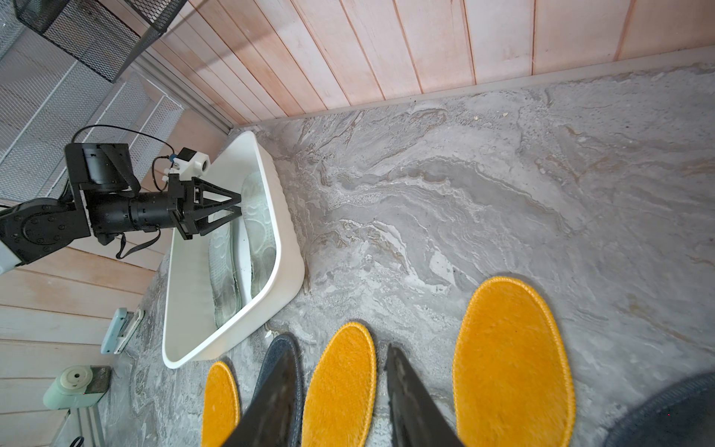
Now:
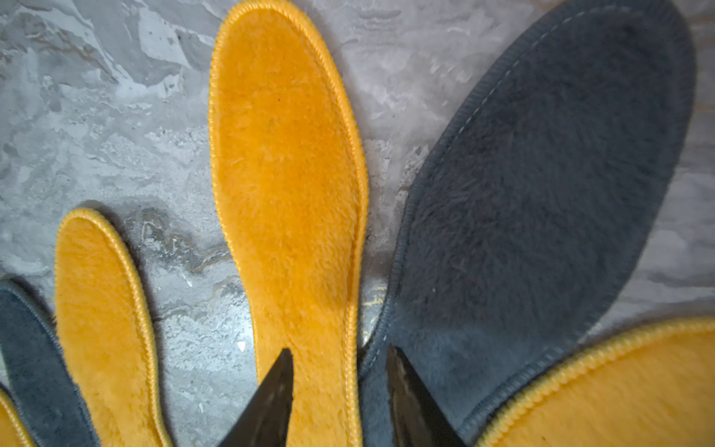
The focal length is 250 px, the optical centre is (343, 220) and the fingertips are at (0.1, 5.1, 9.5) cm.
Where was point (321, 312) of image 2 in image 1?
out of view
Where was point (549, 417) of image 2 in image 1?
out of view
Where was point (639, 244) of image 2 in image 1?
out of view
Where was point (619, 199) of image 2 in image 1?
out of view
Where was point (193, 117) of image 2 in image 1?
[448, 310]
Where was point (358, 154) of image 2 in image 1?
[569, 388]
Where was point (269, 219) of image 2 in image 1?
[491, 394]
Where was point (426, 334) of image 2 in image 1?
out of view
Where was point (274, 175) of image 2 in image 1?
[502, 370]
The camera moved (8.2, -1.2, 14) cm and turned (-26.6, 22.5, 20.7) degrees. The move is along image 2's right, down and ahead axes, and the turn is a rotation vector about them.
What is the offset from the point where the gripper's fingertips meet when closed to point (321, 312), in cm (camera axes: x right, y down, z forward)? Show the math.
Same point in image 1: out of view, so can't triangulate
Depth: about 12.4 cm
Right of the camera: about -1.1 cm
Down from the camera: about 4.3 cm
Offset = (right, down, depth) - fingertips = (-1.1, 4.3, 12.4) - (0.1, 5.1, 9.5) = (-1.2, -0.8, 2.9) cm
Would the fingertips close on that exact spot? no
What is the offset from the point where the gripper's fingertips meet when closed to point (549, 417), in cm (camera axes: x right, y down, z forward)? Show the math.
Same point in image 1: out of view, so can't triangulate
Depth: about 10.9 cm
Right of the camera: about 9.0 cm
Down from the camera: about 8.0 cm
Offset = (right, down, depth) - fingertips = (9.0, 8.0, 10.9) - (0.1, 5.1, 9.5) = (8.9, 2.9, 1.4) cm
Would the fingertips close on that exact spot? no
